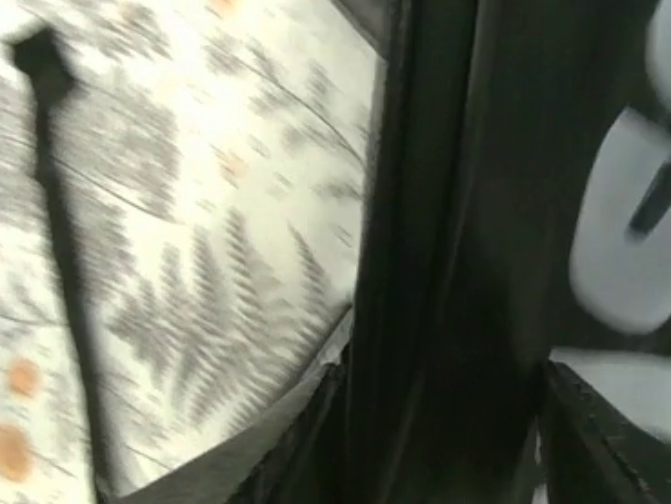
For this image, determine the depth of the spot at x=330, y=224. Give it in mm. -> 297 millimetres
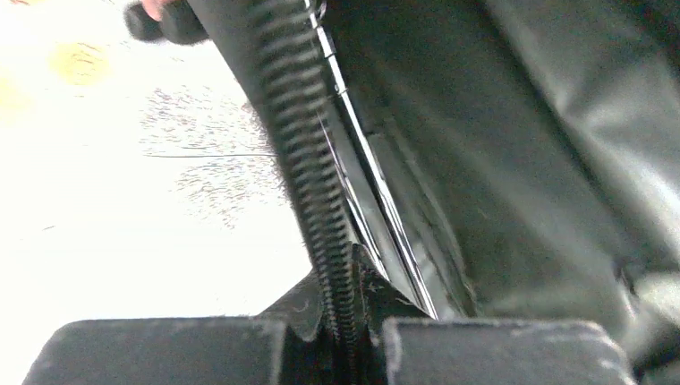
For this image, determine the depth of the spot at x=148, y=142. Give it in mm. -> 206 millimetres
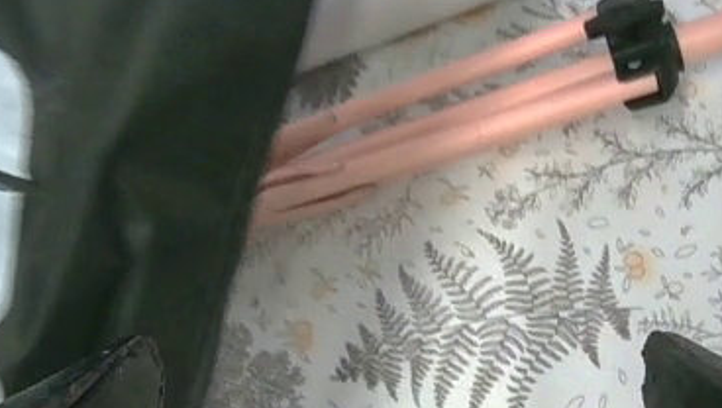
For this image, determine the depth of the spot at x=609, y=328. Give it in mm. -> 398 millimetres
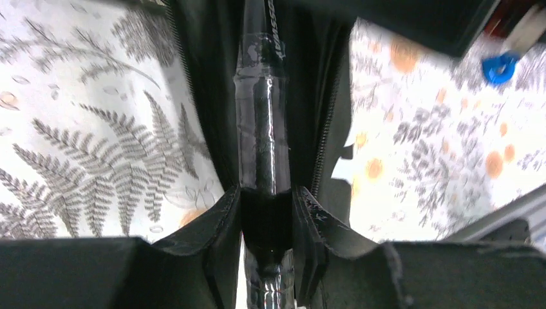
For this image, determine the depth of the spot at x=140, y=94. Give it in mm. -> 209 millimetres
